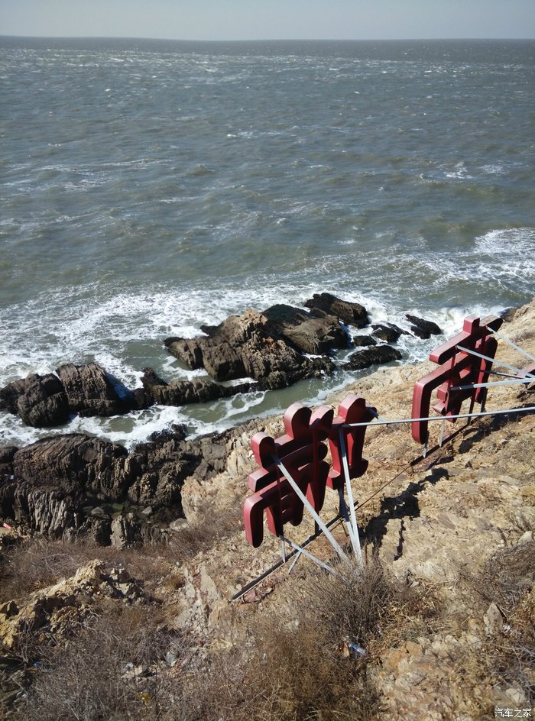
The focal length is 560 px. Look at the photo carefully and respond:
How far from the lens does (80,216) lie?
3048cm

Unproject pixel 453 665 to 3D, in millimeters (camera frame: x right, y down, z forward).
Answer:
(1588, 2605, 4805)

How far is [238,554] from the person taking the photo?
8164 mm

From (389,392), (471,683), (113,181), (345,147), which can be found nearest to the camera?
(471,683)

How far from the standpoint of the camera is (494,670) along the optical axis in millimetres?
4605

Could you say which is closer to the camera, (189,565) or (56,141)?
(189,565)

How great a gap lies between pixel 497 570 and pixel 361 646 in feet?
4.94

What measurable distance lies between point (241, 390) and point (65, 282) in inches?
435

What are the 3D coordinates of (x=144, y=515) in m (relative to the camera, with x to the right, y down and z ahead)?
(-2.87, 3.60, 13.09)

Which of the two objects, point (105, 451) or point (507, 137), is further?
point (507, 137)

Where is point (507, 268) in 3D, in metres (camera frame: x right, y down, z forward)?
(10.59, -4.06, 24.81)

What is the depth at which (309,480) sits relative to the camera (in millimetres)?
6883

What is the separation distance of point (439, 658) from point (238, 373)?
1350cm

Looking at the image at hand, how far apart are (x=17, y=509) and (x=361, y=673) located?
1049 cm

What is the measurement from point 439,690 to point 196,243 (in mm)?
24749

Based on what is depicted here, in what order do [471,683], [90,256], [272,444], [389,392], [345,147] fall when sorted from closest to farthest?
[471,683]
[272,444]
[389,392]
[90,256]
[345,147]

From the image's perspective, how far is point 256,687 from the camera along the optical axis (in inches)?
200

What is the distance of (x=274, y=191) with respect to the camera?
3409 centimetres

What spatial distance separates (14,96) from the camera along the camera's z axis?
66.6m

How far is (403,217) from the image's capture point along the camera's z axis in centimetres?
3017

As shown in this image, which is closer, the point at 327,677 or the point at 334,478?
the point at 327,677

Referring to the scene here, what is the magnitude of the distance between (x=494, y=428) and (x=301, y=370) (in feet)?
32.5

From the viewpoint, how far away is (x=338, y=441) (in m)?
6.98
